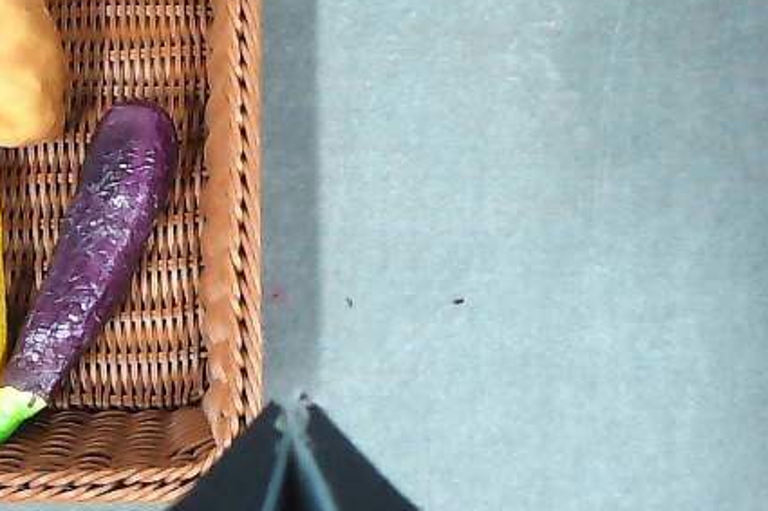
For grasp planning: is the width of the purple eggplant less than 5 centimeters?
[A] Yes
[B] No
A

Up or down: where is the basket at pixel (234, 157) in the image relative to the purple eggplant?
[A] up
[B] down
A

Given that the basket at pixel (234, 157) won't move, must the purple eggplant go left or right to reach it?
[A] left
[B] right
B

